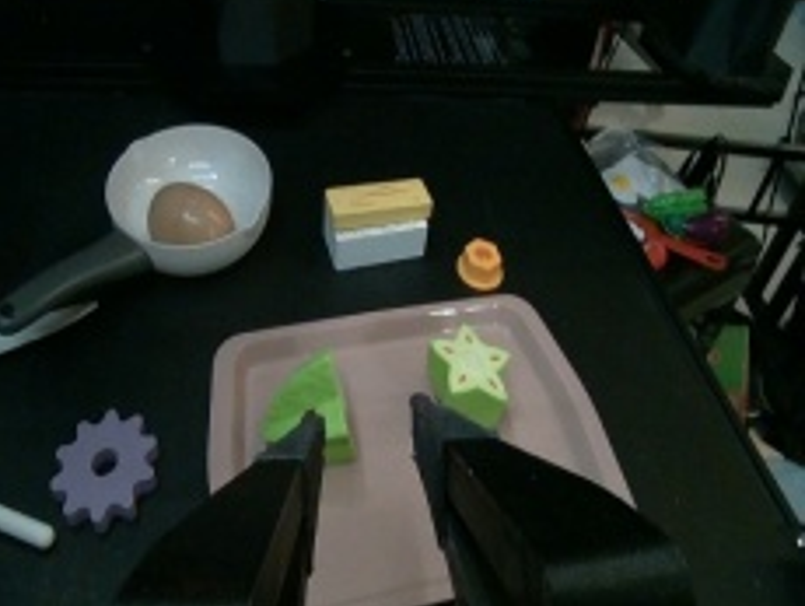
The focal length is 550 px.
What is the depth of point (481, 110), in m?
0.543
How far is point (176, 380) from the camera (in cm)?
34.1
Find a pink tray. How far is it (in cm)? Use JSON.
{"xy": [376, 551], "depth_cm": 28.6}
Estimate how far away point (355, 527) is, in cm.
29.3
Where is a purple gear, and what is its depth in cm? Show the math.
Location: (103, 474)
Edge pixels: (62, 462), (155, 480)
Apparent size = √((155 - 62)² + (480 - 462)²) = 95 px
True size ≈ 5.1 cm
Distance from the camera = focal length · true size / apparent size = 550 · 5.1 / 95 = 29.5 cm
